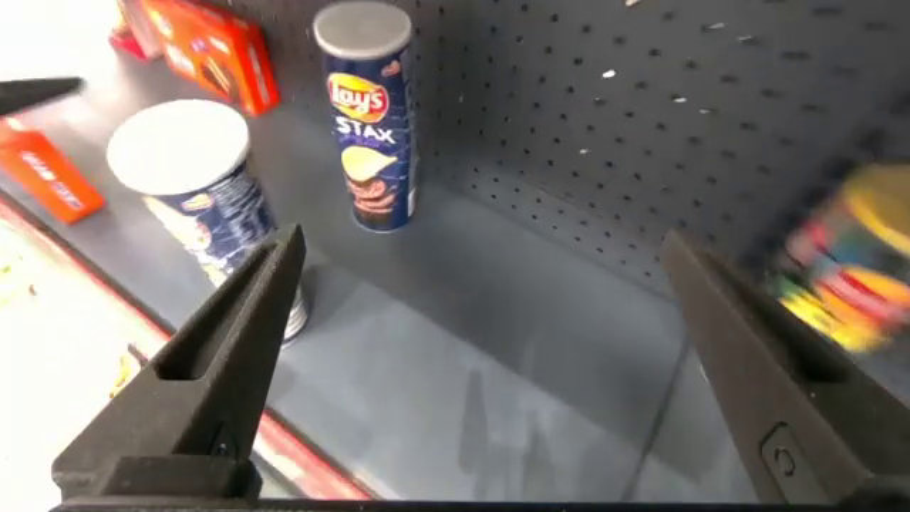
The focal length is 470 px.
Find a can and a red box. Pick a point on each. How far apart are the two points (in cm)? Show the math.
Can: at (361, 29), depth ≈ 34.4 cm
Red box: at (213, 43), depth ≈ 54.4 cm
Difference in the image plane ≈ 23.0 cm
Depth difference = 54.4 - 34.4 = 20.0 cm
Straight-line distance = √(difference in the image plane² + depth difference²) = √(23.0² + 20.0²) = 30.5 cm
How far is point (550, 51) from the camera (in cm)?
37.7
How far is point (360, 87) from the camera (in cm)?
34.8
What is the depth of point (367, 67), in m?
0.335
